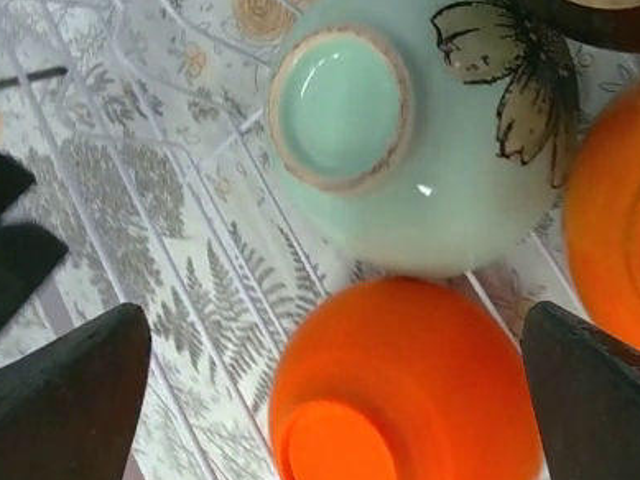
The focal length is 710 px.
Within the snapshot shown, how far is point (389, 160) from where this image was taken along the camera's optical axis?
0.211 m

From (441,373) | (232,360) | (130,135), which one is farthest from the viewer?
(130,135)

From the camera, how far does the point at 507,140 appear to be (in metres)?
0.220

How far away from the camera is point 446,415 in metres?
0.235

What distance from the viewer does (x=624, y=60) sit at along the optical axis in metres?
0.255

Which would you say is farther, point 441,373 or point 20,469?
point 441,373

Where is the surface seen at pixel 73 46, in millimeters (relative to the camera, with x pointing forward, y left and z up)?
(417, 144, 113)

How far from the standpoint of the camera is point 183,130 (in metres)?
0.376

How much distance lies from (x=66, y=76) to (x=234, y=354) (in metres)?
0.195

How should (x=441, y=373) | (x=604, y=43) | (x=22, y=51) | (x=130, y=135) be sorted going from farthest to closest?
(x=22, y=51)
(x=130, y=135)
(x=441, y=373)
(x=604, y=43)

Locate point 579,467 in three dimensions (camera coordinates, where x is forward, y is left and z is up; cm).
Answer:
(11.5, -4.3, -3.7)

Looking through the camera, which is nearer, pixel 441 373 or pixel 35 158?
pixel 441 373

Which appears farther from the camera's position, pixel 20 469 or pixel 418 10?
pixel 418 10

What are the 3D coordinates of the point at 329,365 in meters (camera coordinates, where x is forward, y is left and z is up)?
(0.250, -0.004, -0.044)

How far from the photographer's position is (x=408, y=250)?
0.806 ft

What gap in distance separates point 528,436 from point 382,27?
0.487 ft

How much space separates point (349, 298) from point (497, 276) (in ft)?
0.209

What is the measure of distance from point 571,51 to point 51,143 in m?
0.305

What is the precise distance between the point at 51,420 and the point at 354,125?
0.138 m

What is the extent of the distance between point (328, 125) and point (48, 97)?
27.4cm

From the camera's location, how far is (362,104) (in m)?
0.214

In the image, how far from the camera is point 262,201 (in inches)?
13.86

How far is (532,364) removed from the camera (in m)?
0.142
